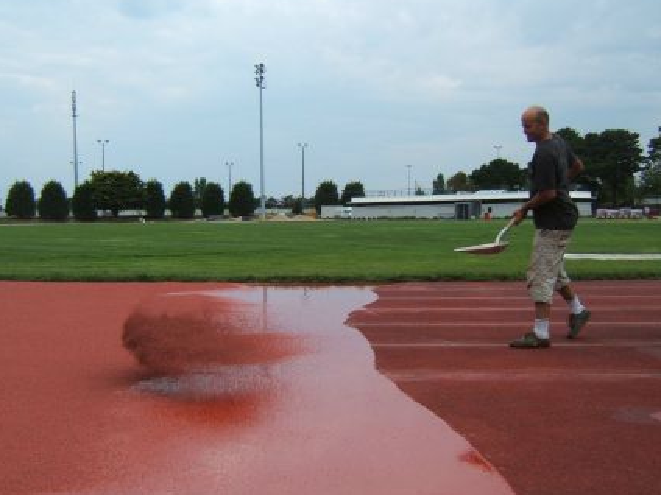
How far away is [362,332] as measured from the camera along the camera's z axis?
26.1 feet

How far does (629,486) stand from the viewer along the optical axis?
11.9 feet

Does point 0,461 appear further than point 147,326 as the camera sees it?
No

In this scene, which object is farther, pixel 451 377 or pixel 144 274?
pixel 144 274

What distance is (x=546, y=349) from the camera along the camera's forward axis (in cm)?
695

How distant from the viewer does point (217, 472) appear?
384 centimetres

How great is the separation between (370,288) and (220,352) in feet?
17.3

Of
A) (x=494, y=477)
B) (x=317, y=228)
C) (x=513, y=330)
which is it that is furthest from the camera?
(x=317, y=228)

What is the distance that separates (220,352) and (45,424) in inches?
91.4

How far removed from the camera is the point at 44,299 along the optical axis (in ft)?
35.3

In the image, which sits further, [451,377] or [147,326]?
[147,326]

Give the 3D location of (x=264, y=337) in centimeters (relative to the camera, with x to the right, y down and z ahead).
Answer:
(-64, 87, 767)

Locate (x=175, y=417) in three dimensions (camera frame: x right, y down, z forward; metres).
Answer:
(-0.95, 1.04, 4.82)

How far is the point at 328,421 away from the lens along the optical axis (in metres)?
4.69

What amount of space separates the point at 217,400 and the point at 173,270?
10124mm

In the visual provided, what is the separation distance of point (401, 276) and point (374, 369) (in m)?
7.12

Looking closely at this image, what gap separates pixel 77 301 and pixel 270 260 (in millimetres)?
7672

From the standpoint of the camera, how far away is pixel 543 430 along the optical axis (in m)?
4.51

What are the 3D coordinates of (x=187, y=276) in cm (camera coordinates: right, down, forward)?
(-244, 50, 1362)

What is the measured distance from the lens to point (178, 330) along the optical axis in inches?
317

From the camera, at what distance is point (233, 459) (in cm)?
403

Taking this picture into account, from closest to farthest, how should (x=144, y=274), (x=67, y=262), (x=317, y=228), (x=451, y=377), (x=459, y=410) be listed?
(x=459, y=410) < (x=451, y=377) < (x=144, y=274) < (x=67, y=262) < (x=317, y=228)

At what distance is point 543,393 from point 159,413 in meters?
2.55
